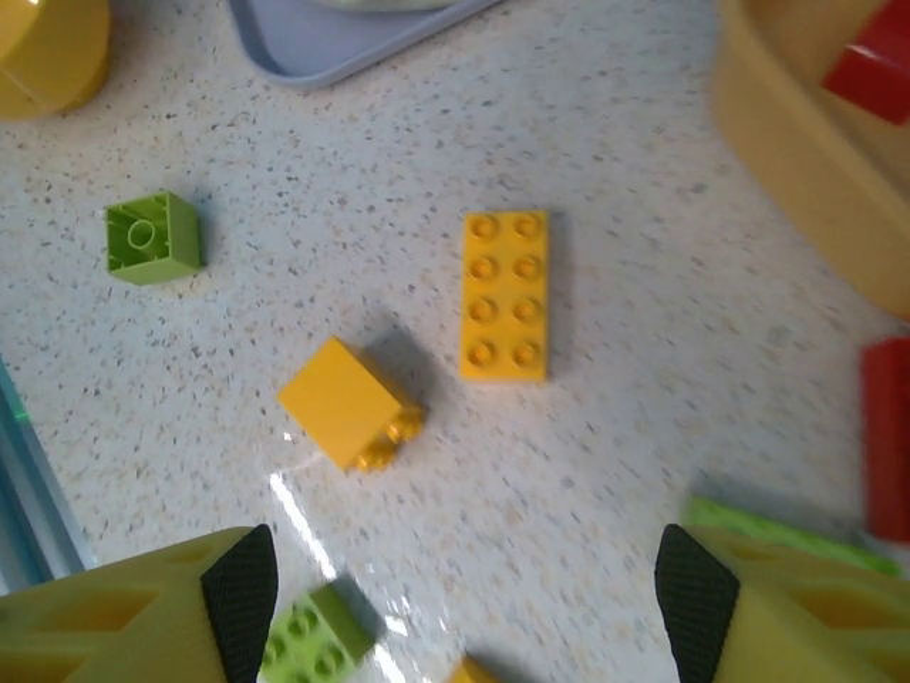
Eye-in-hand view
0.6 inches: is the long yellow brick at (505, 295) wider than that? Return a boolean.
true

What distance separates the long yellow brick at (505, 295) from the camera? No need to be exact. Write numbers in words.
eight inches

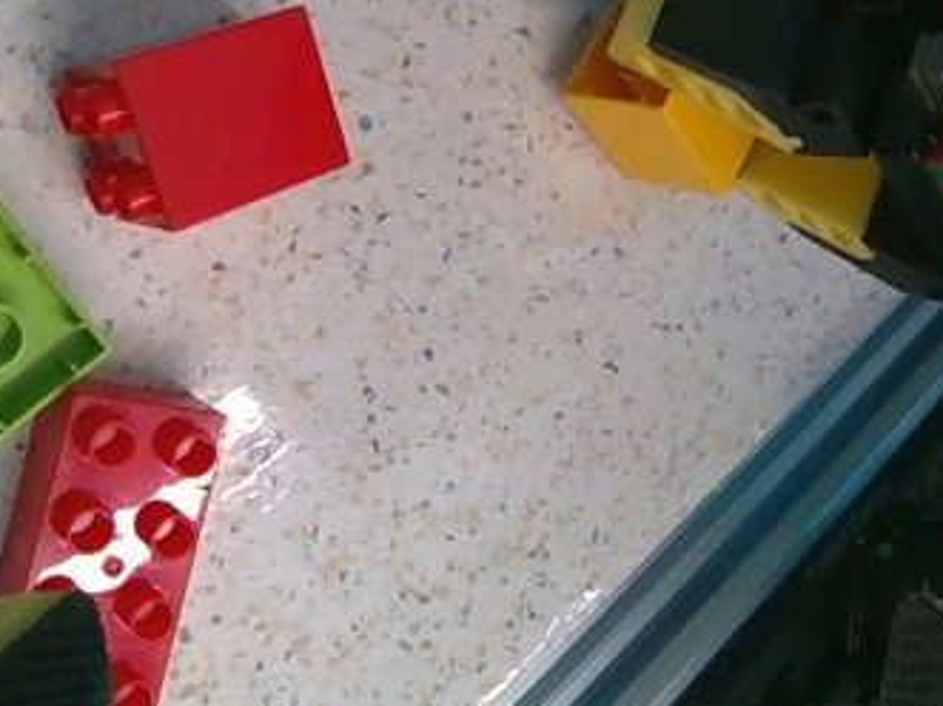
What distance separates the red square brick at (212, 115) from the camera? No need to be exact. Write numbers in words.
eight inches

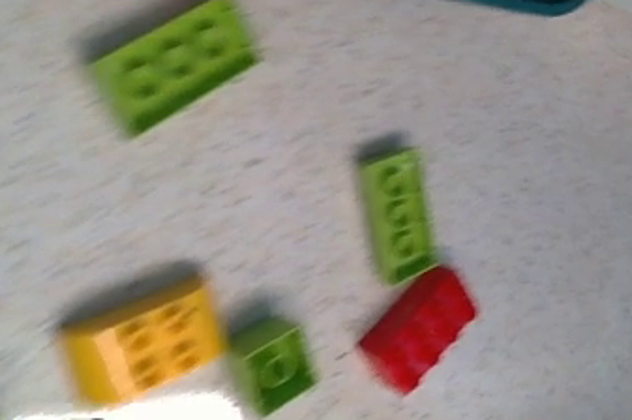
What distance separates the red brick at (415, 327) from the camera? No need to be exact. Write numbers in words.
fourteen inches

